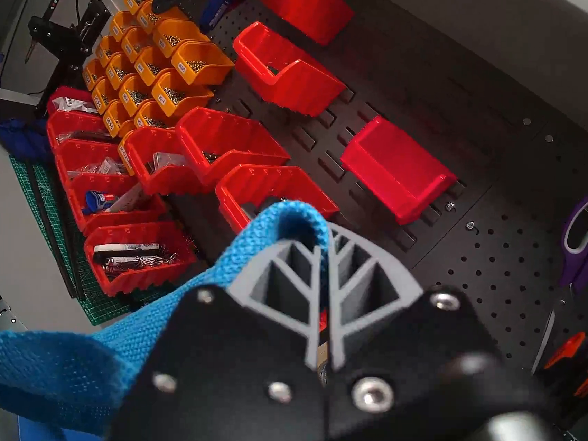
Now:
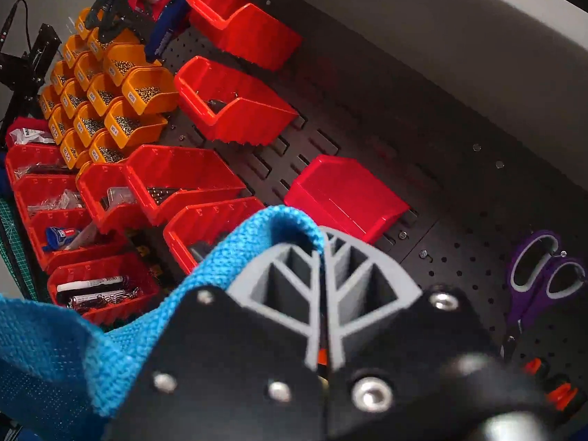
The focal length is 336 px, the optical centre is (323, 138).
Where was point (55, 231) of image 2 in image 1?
[95, 195]
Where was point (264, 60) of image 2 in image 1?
[318, 33]
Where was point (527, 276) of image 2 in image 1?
[580, 238]
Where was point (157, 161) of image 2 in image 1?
[209, 123]
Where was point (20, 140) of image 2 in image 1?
[62, 108]
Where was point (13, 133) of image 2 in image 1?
[55, 101]
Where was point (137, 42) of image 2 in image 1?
[185, 19]
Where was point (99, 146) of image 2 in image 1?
[144, 115]
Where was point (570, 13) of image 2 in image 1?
out of view
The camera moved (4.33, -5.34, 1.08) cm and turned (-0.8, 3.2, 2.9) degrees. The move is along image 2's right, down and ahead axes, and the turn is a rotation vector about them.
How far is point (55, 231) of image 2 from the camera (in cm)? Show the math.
In image 1: (95, 195)
Lens distortion: too large to triangulate
Estimated depth ≈ 56.0 cm
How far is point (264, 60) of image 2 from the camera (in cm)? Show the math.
In image 1: (318, 33)
Lens distortion: small
Without the rotation = (318, 33) rotated by (0.8, -3.2, -2.9) degrees = (294, 28)
Parallax in y = 28 − 60 = -32 px
Pixels from centre = 28 − 138 = -110 px
Depth = (focal length × move down − pixels from centre × move ahead) ÷ parallax = (336 × (-5.34) − (-110) × 1.08) ÷ (-32) = (-1794.24 − (-118.8)) ÷ (-32) = -1675.44 ÷ (-32) = 52.4 cm
